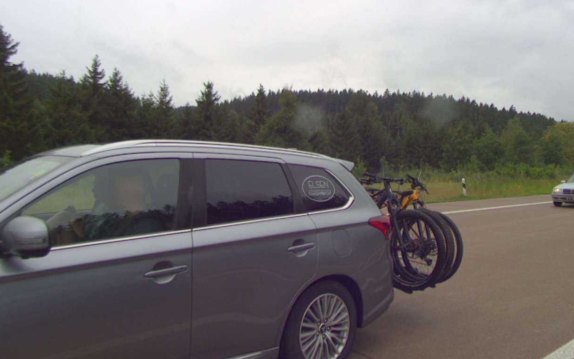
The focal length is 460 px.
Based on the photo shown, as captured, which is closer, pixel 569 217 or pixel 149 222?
pixel 149 222

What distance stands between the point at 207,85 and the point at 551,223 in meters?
52.0

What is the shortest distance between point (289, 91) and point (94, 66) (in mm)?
21200

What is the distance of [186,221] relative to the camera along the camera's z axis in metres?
4.12

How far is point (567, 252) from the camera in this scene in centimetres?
816

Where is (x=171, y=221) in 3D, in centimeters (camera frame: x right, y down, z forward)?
(-95, 33, 384)

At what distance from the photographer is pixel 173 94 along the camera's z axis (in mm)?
55271

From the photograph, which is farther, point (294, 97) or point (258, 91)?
point (258, 91)

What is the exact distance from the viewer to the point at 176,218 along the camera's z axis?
3.81 meters

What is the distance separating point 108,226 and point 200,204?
618 millimetres

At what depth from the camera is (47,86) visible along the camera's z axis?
146ft

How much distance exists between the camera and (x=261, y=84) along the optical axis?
6190cm

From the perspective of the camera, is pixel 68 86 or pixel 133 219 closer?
pixel 133 219

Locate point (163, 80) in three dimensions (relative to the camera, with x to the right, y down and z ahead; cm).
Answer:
(-1456, -1132, 5509)

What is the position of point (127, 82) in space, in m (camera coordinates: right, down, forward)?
(-17.93, -10.52, 52.46)

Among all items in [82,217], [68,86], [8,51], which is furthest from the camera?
[68,86]

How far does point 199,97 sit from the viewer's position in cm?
5993

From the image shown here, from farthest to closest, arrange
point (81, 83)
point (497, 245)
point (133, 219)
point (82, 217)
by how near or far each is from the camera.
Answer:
1. point (81, 83)
2. point (497, 245)
3. point (133, 219)
4. point (82, 217)

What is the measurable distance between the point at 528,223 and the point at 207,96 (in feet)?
170

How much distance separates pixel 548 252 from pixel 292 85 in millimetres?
43537

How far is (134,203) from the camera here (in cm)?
408

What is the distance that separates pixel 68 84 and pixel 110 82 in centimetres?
879

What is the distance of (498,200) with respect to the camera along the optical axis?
2101 centimetres
